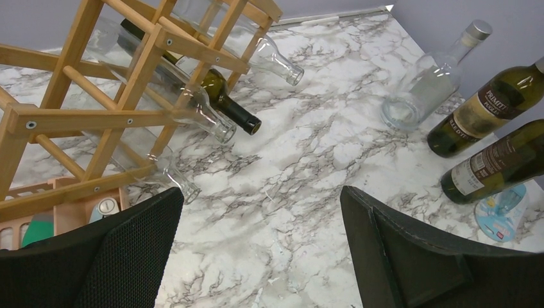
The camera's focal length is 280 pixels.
Is the point at (x=247, y=36) more remote from the camera than the point at (x=160, y=76)?

Yes.

Say whether the point at (x=187, y=15) sits closer to the lens than the point at (x=99, y=18) does.

No.

Say how far the point at (x=187, y=15) is from the point at (x=160, y=76). Roughly is fine. Answer in a sentence.

The distance from the point at (x=187, y=15) to the point at (x=160, y=76) is 173 millimeters.

Tell me how far it is between the point at (x=294, y=203) and the point at (x=493, y=55). Roughly is fine. Answer in a sentence.

The 3D distance between the point at (x=294, y=203) and the point at (x=493, y=55) comes to 602 millimeters.

Compare the point at (x=294, y=203) with the point at (x=84, y=22): which one is closer to the camera? Answer in a sentence.

The point at (x=294, y=203) and the point at (x=84, y=22) differ in depth, and the closer of them is the point at (x=84, y=22).

Can you tell how far the point at (x=493, y=55) is from the camera? Roughly is fine. Answer in a sentence.

The camera sees the point at (x=493, y=55) at a depth of 647 millimeters.

If I drew a straight line from the point at (x=247, y=36) to the point at (x=99, y=18), how long would it be? Roughly is fine. Answer in a sentence.

As the crow flies, the point at (x=247, y=36) to the point at (x=99, y=18) is 224 millimeters.

